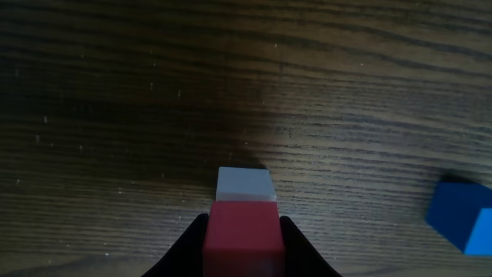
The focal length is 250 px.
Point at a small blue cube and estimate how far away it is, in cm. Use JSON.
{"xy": [460, 208], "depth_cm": 12.3}
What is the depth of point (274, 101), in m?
0.121
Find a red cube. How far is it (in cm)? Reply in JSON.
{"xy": [243, 245], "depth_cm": 7.6}
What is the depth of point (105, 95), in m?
0.117
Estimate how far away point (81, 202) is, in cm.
13.3
